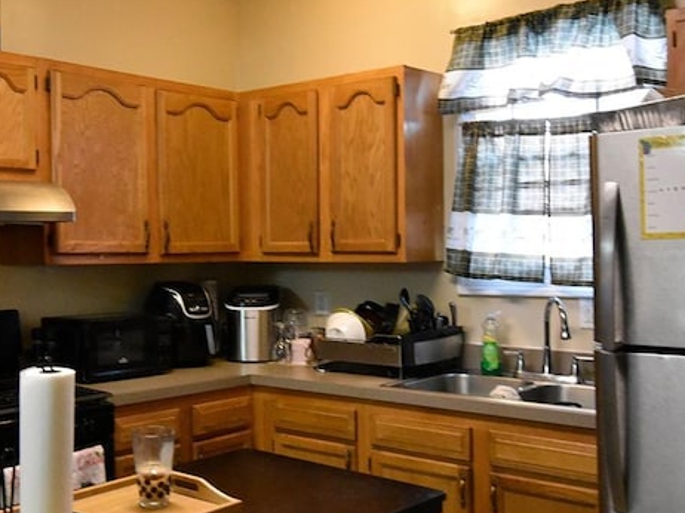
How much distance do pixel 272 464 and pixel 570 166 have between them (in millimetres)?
1777

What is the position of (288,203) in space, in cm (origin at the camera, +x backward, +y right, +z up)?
(-383, -24, 23)

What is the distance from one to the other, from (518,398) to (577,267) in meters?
0.54

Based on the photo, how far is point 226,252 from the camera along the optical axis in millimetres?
3935

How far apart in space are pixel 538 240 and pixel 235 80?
1.94m

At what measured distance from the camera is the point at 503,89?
134 inches

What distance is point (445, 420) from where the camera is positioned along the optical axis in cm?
297

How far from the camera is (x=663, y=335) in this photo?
2.12 m

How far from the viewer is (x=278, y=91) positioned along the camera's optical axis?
12.6 feet

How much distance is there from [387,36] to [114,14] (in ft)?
4.08

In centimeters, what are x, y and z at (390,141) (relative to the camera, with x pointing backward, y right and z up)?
(-349, 19, 46)

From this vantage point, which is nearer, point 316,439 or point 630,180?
point 630,180

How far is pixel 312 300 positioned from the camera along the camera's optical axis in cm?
419

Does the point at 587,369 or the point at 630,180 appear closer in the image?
the point at 630,180

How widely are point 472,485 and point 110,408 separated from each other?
4.19 feet

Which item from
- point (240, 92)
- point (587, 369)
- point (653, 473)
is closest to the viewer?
point (653, 473)

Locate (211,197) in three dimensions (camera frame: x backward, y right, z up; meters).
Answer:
(-3.88, -0.58, 0.26)

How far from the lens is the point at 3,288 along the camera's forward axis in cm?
350

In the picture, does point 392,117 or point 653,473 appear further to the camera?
point 392,117

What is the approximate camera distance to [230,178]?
13.0 feet

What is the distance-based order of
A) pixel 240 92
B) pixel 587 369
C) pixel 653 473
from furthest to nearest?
pixel 240 92
pixel 587 369
pixel 653 473

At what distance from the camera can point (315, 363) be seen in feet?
12.4

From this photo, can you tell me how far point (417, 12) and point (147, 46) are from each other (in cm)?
127
